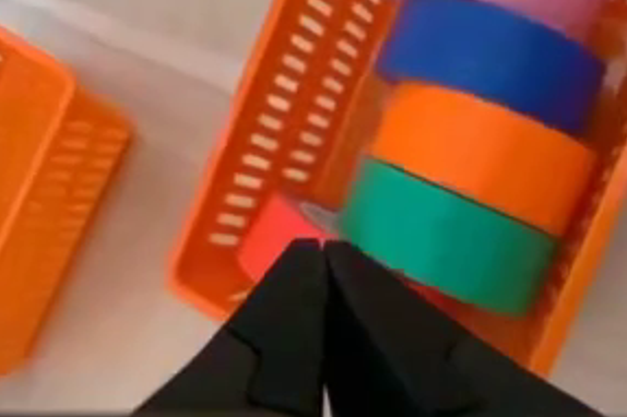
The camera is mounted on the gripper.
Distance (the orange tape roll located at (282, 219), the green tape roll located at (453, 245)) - 5.0 centimeters
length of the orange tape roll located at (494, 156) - 5.6 centimeters
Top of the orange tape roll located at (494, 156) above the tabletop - 6.2 centimeters
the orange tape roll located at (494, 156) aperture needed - 2.5 centimeters
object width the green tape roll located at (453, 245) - 2.3 centimeters
